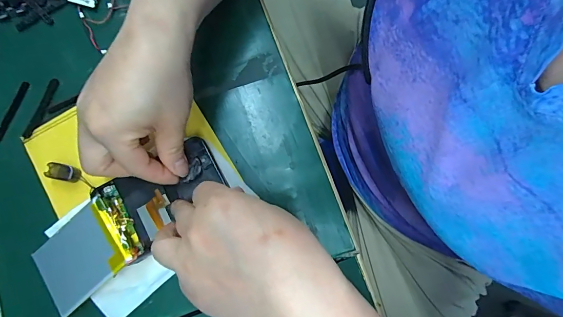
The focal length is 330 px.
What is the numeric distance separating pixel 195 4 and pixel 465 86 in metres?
0.20

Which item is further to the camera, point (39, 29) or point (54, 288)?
point (39, 29)

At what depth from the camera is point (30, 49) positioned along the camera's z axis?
1.070ft

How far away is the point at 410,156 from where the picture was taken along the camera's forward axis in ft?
0.89

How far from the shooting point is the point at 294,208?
0.29 m

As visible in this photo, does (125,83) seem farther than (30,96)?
No

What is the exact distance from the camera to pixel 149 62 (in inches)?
8.49

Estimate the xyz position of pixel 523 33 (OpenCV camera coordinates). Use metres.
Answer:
(0.130, -0.067, 0.178)

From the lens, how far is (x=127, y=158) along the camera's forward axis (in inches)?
9.21

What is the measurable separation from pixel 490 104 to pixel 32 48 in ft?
1.32

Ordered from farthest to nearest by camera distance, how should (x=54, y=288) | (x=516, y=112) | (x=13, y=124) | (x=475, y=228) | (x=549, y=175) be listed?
(x=13, y=124) → (x=54, y=288) → (x=475, y=228) → (x=516, y=112) → (x=549, y=175)

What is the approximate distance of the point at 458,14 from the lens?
200 mm

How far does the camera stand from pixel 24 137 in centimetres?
30.5

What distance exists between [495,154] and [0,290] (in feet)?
1.31

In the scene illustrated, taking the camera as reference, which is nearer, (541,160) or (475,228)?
(541,160)

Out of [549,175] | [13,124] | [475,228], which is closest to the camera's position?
[549,175]

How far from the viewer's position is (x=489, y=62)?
197 millimetres

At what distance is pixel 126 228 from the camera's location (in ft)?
0.91

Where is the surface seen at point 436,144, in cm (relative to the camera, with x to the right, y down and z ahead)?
(11.6, -1.1, 24.7)

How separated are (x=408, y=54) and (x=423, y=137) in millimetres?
64

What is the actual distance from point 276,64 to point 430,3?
0.15 metres

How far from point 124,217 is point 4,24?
9.33 inches

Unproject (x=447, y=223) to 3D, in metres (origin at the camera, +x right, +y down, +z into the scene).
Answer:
(0.129, 0.051, 0.257)
